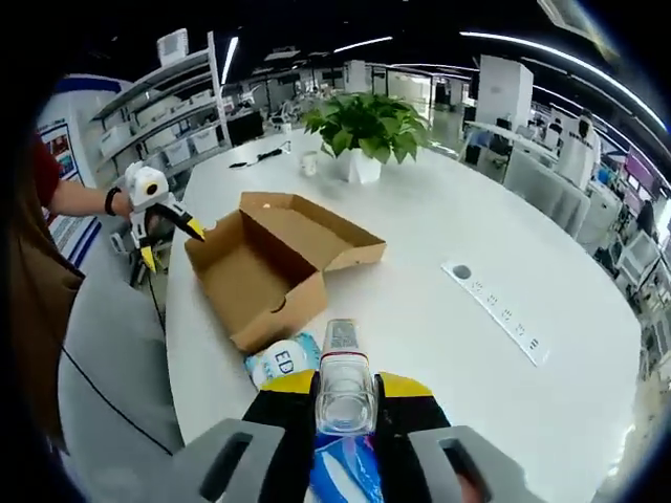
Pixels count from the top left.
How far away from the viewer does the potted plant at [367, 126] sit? 51.1 cm
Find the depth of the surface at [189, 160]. 159.6 cm
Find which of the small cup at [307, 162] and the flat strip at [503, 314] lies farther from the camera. the small cup
